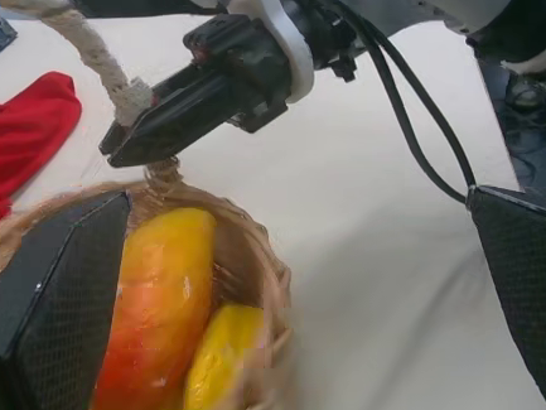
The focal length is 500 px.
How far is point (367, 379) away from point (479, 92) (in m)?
0.350

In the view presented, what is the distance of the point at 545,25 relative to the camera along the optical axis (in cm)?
28.1

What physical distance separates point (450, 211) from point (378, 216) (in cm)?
5.7

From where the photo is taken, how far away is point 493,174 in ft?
1.432

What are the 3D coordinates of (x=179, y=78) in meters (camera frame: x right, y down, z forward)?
(-0.049, -0.065, 0.252)

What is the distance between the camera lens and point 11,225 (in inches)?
11.30

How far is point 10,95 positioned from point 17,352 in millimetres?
732

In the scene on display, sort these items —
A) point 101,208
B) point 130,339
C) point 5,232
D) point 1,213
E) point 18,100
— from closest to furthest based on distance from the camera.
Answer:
point 101,208 < point 130,339 < point 5,232 < point 1,213 < point 18,100

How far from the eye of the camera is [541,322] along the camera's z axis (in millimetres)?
83

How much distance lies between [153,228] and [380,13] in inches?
6.77

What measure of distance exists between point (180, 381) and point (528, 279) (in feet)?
0.619

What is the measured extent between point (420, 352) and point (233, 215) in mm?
155

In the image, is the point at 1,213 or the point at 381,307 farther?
the point at 1,213

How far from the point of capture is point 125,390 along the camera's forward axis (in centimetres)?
22.3

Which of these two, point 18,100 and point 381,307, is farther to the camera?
point 18,100

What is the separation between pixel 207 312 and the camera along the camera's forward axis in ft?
0.842

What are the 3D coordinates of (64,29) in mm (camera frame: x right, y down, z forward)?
(-80, -67, 183)

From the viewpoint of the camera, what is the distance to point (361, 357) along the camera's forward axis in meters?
0.327

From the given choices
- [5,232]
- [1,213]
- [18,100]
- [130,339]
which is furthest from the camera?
[18,100]

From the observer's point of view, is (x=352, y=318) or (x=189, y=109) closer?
(x=189, y=109)

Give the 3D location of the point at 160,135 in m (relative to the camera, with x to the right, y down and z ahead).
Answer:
(-0.055, -0.034, 0.239)

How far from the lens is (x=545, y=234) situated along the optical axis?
81mm

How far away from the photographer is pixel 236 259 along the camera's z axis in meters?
0.270
